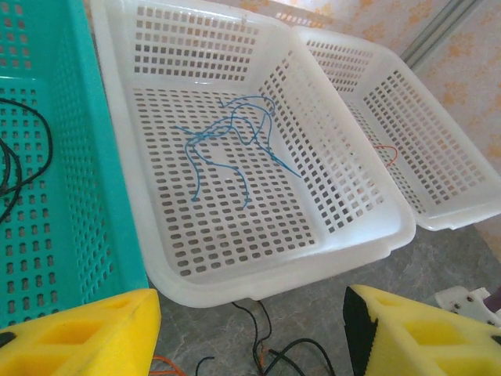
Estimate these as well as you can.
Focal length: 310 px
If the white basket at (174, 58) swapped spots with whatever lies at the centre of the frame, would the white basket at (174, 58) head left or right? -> Right
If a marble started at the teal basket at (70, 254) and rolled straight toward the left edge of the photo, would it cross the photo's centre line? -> No
